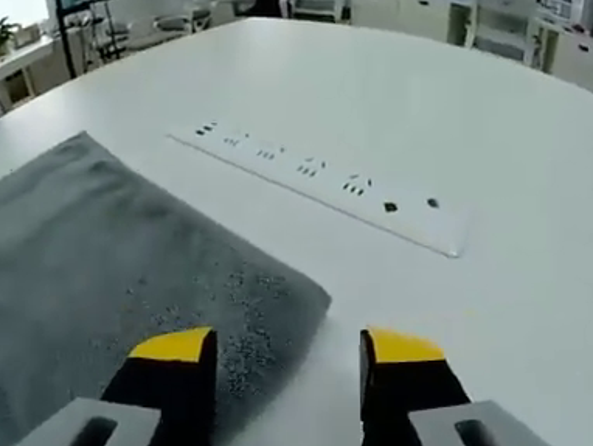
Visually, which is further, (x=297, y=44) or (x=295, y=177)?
(x=297, y=44)

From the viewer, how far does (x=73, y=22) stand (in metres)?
1.644

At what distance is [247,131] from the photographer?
12.64 inches

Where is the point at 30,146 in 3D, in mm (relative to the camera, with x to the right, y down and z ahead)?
(-370, -95, 335)

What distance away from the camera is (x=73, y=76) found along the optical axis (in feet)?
4.771

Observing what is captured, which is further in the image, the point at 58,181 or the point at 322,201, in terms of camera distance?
the point at 58,181

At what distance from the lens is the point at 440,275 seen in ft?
0.609

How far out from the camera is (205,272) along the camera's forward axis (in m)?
0.190

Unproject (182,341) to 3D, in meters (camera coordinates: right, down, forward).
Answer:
(-0.035, 0.038, 0.095)

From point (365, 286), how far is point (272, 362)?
0.226 ft

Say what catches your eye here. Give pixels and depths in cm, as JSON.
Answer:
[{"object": "long white power strip", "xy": [331, 188], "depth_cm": 25.0}, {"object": "towel", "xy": [59, 289], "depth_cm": 17.9}]

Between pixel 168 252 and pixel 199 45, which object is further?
pixel 199 45

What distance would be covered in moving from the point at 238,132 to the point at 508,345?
0.973 ft

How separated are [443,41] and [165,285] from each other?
2.595 m

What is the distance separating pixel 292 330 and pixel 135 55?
76.9cm

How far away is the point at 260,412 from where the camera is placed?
0.133 metres

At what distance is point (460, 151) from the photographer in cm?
28.4

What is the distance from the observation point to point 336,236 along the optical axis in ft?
0.703
